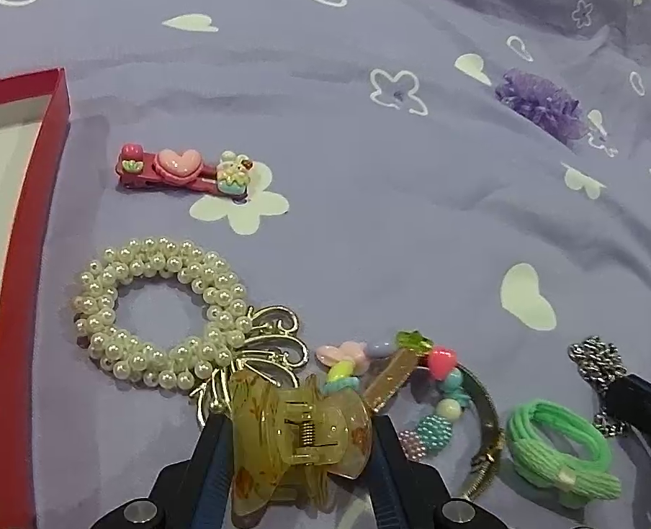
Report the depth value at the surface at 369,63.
282 mm
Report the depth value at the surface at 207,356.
135 mm
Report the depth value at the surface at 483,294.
197 mm
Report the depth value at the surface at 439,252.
203 mm
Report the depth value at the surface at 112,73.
212 mm
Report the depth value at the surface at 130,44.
227 mm
